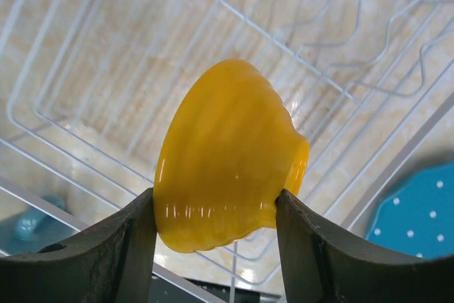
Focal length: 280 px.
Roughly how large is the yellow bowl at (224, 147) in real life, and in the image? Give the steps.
Real span ≈ 10.1 cm
Edge pixels: (205, 251), (260, 74)
Apparent span = √((260 − 205)² + (251 − 74)²) = 185 px
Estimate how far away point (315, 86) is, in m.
0.293
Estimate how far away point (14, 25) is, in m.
0.279
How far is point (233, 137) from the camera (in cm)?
13.5
